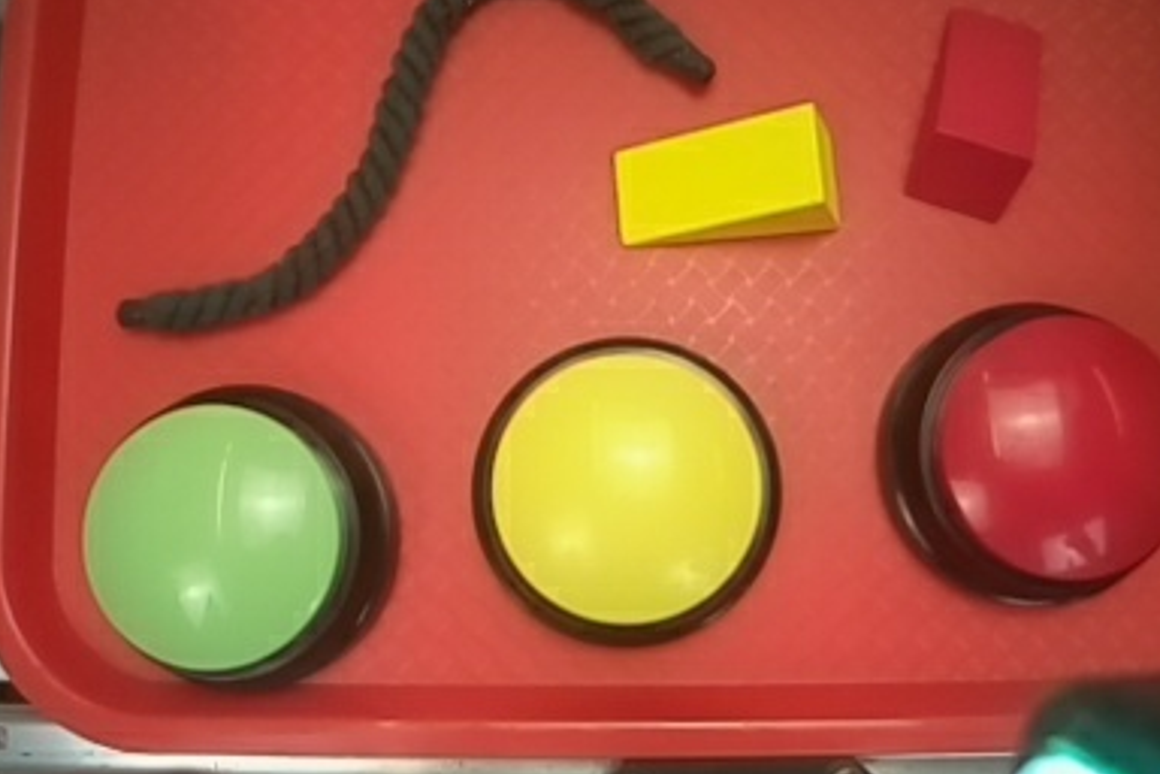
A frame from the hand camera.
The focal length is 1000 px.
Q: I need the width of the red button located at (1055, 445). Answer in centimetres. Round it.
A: 7 cm
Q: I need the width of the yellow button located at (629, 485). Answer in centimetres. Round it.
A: 8 cm
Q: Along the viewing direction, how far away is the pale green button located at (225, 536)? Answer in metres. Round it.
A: 0.26 m
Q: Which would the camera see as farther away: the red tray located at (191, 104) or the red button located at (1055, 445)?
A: the red tray
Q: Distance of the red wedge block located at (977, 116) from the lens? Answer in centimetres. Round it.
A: 29 cm
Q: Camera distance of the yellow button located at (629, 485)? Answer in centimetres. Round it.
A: 26 cm
